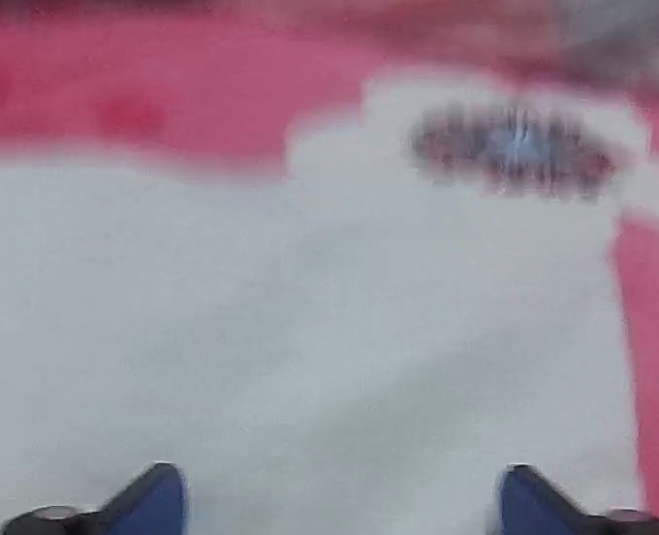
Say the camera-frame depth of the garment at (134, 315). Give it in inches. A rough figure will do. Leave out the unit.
8

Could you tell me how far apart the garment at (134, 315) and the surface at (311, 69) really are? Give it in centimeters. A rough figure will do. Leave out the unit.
35

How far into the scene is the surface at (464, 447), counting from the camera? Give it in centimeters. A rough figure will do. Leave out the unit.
18

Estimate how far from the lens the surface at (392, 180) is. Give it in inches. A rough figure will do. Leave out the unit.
14

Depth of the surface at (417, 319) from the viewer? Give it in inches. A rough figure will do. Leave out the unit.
9

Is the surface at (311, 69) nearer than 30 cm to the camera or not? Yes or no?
No

